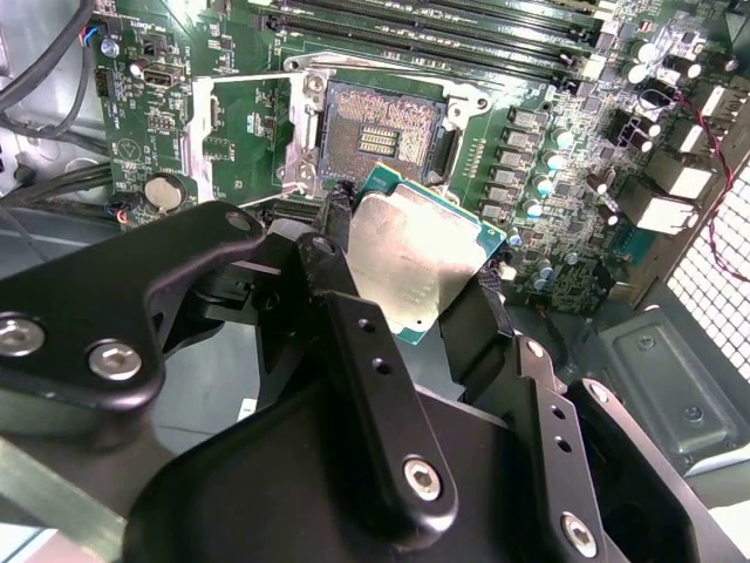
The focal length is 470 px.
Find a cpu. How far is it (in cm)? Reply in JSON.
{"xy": [415, 257], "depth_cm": 14.1}
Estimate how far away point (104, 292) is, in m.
0.07
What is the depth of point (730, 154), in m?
0.22
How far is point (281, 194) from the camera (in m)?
0.26
